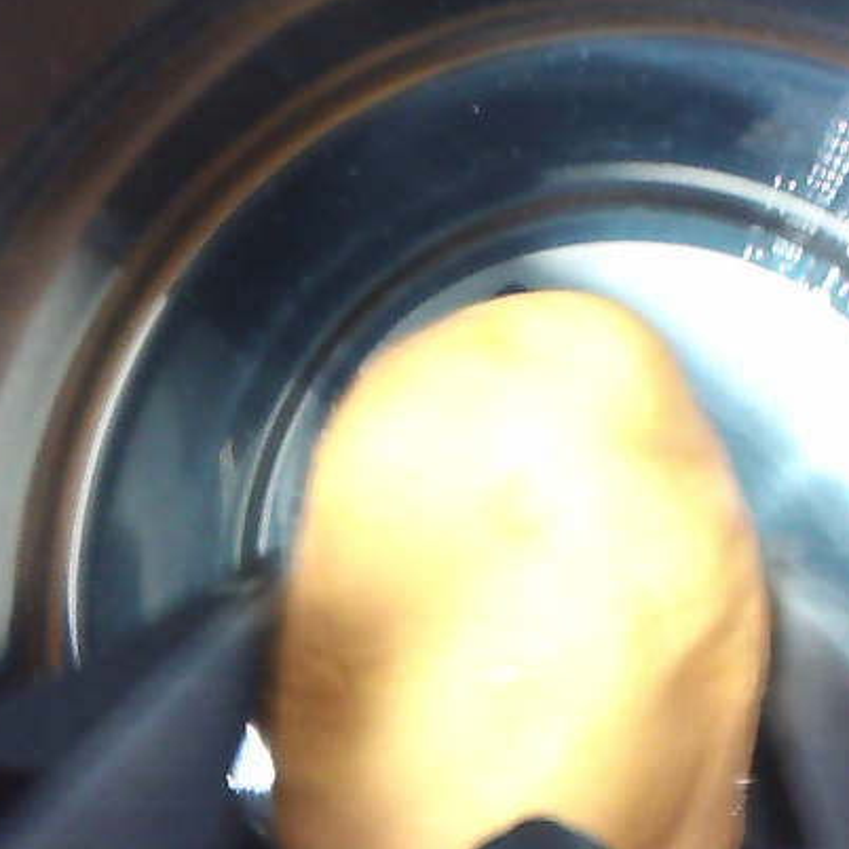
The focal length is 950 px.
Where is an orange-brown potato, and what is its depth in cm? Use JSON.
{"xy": [518, 586], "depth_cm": 9.5}
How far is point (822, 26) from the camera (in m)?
0.140
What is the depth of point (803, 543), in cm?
17.7
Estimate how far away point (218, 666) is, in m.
0.097
